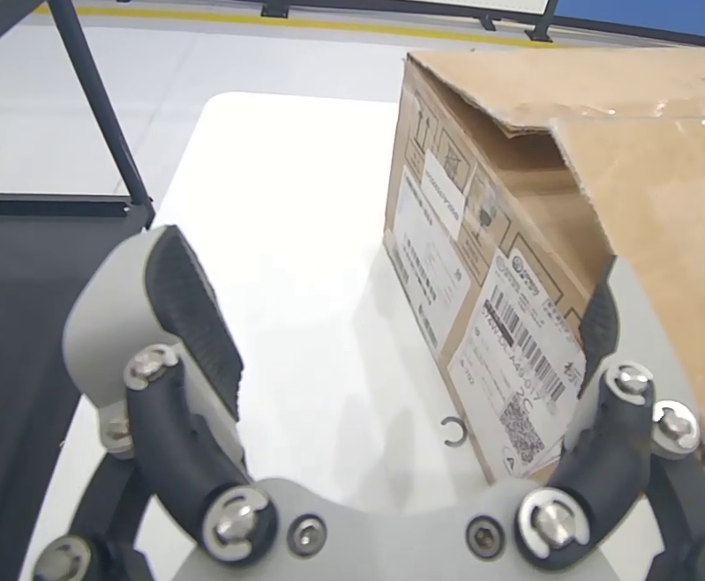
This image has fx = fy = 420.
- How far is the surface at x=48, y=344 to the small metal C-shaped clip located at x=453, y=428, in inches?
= 20.9
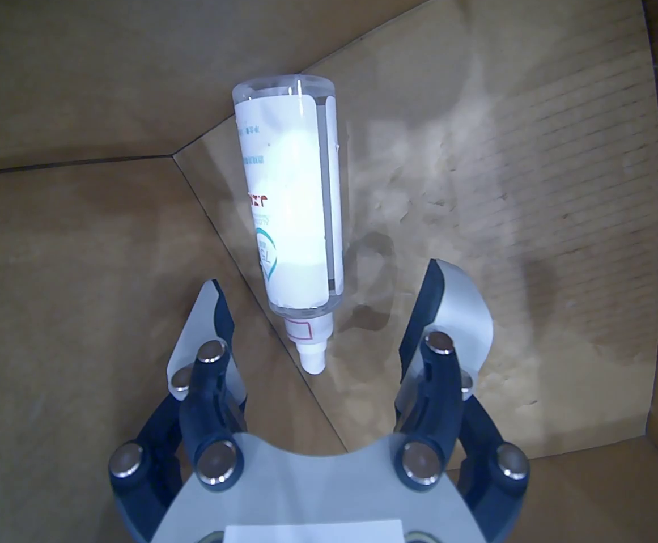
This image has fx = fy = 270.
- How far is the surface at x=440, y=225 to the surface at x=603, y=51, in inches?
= 4.1
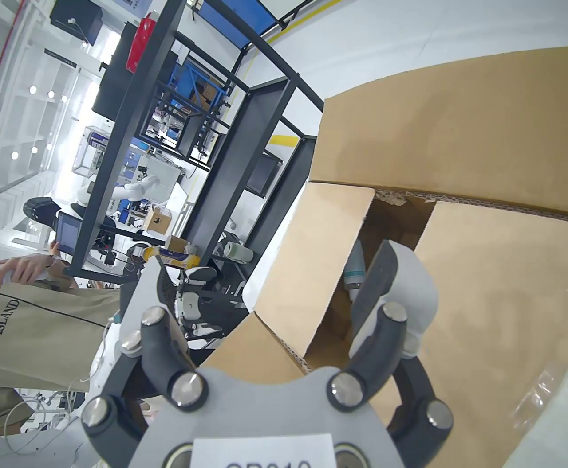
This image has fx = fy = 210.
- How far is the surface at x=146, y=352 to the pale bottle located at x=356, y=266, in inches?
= 13.6
